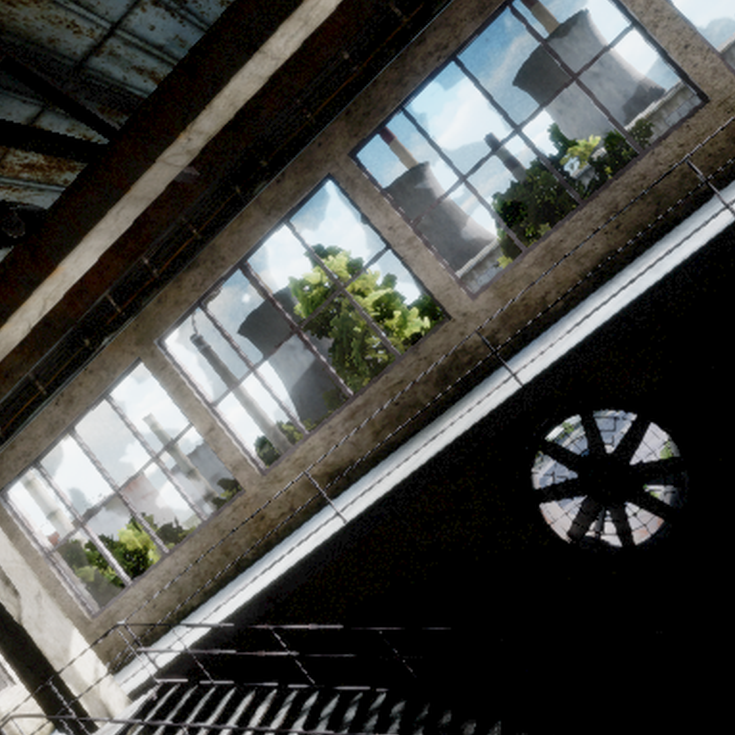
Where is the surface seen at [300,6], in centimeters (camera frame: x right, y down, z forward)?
(-56, -308, 500)

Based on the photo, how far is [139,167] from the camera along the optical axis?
5660mm

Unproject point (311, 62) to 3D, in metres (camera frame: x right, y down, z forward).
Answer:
(-0.74, -4.17, 8.07)

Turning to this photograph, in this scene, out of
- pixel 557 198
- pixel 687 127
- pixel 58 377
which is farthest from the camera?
pixel 557 198

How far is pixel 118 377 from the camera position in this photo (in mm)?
9814

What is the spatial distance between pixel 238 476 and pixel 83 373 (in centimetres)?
300

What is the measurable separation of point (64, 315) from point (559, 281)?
7.52 metres

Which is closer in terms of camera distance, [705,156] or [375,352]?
[705,156]

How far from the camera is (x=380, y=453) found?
28.9 feet

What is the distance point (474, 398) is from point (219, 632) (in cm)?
387

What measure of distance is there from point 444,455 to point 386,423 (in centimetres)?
268

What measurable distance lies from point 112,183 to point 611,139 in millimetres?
19935

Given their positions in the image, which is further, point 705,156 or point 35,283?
point 705,156

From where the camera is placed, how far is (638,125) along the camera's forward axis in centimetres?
2127

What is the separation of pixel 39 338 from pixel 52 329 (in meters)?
0.31

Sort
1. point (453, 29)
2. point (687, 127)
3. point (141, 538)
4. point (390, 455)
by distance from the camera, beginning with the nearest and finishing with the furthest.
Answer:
point (687, 127)
point (453, 29)
point (390, 455)
point (141, 538)

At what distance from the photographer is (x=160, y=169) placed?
5.78m

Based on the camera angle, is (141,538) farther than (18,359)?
Yes

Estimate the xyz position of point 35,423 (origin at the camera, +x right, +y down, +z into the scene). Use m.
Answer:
(-5.33, 0.85, 10.35)

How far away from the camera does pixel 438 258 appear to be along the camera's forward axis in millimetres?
8164

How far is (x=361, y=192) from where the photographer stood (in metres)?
8.22

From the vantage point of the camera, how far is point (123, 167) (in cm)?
570

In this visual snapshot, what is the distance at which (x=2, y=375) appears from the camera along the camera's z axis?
10.4 meters
